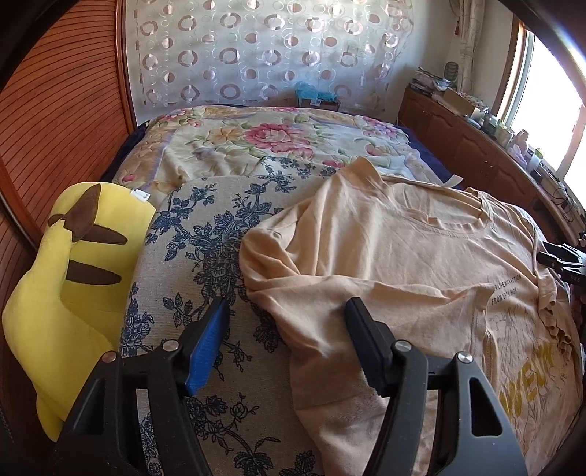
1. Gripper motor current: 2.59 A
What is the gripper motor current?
2.59 A
2. Determine whether point (310, 204) or point (297, 376) is closer to the camera. Format: JSON
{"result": "point (297, 376)"}
3. How far is point (437, 287) from where the picture was taken in centimetres? Format: JSON
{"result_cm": 13.5}
4. The pink-flowered blanket at (264, 147) vs the beige T-shirt at (403, 256): is the first one nearer the camera? Format: JSON
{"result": false}
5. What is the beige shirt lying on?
The beige shirt is on a grey fabric with a dark floral pattern.
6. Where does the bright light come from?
The window on the right
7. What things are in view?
T-shirt, patterned fabric, yellow plush-like item, floral bedding, curtain, cabinets, window
